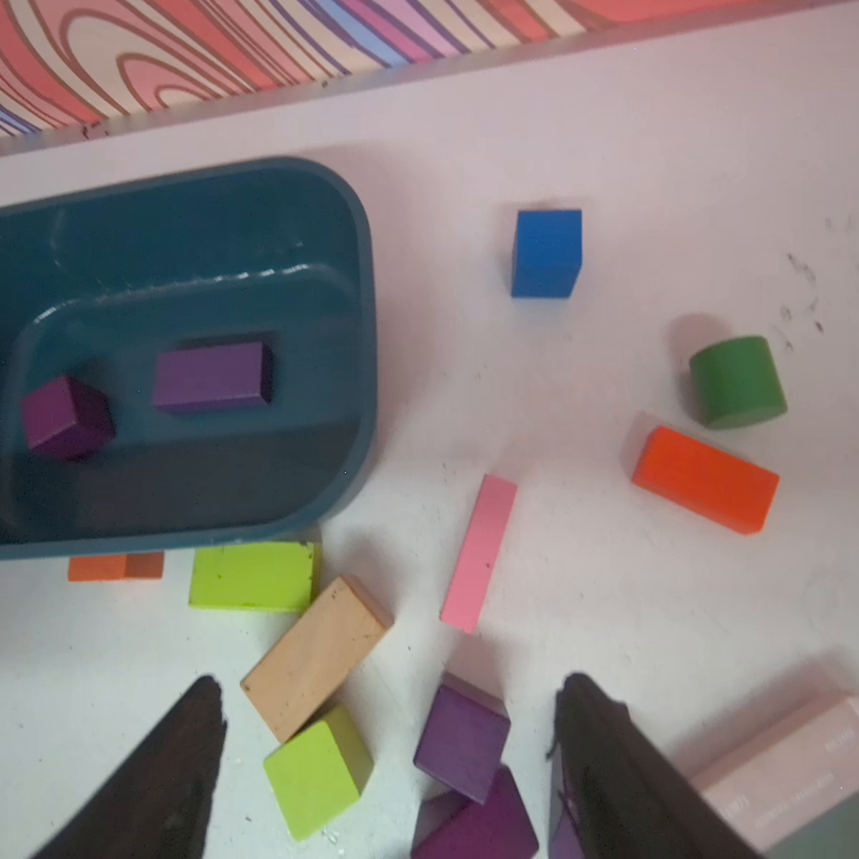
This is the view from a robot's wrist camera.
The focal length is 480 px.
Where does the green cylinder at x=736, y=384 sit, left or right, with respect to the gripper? Right
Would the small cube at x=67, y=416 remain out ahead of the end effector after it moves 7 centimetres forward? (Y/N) Y
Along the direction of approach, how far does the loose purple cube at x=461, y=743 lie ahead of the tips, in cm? 5.4 centimetres
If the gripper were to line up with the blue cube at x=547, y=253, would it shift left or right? Right
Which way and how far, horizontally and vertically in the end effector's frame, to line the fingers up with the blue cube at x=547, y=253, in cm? Right: 7.4 centimetres, then up: 5.5 centimetres
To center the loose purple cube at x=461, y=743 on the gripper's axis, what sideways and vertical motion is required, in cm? Right: 2.7 centimetres, then down: 9.7 centimetres
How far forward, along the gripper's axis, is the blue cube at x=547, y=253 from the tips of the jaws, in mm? 180 millimetres
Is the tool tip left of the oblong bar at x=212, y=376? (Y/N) N
